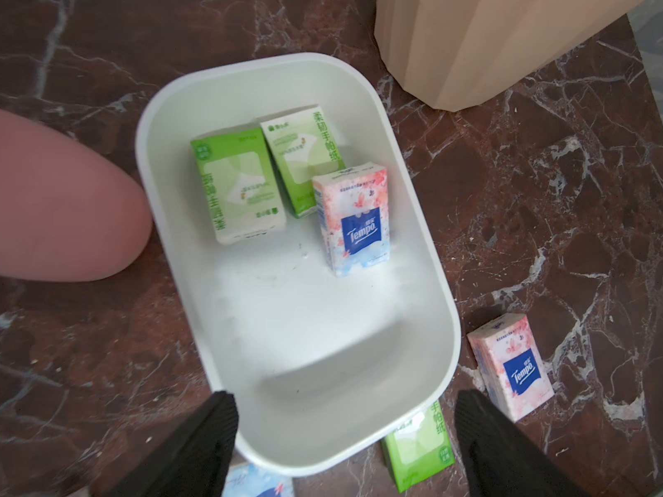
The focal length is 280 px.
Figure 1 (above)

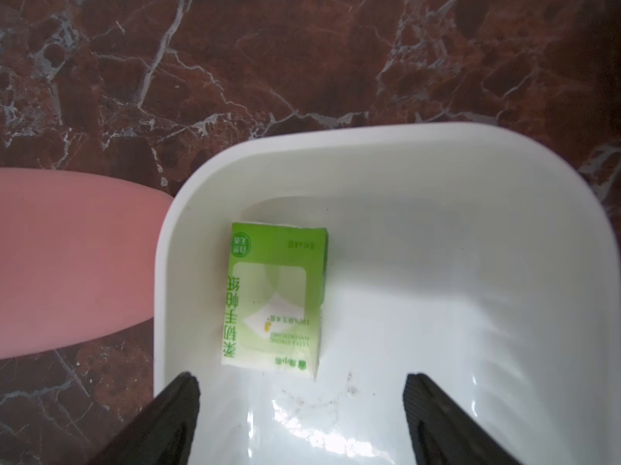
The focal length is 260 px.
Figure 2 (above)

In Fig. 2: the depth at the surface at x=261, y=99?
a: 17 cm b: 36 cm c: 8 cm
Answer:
a: 17 cm
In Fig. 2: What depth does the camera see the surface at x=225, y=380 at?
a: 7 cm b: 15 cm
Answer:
b: 15 cm
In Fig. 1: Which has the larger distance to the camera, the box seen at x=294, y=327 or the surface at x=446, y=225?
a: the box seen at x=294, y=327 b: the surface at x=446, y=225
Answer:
b: the surface at x=446, y=225
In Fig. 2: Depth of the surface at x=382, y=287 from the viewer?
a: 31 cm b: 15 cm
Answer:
b: 15 cm
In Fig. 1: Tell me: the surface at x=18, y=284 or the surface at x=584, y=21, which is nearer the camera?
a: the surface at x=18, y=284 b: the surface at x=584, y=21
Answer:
b: the surface at x=584, y=21
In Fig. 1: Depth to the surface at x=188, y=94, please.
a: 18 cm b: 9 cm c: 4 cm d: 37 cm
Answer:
a: 18 cm
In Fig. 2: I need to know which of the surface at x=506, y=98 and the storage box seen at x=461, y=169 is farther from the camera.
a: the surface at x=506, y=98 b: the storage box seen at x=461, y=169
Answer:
a: the surface at x=506, y=98
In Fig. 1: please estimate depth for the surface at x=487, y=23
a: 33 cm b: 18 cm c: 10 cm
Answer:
b: 18 cm
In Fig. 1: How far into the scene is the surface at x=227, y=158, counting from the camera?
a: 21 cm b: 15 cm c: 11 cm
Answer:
a: 21 cm
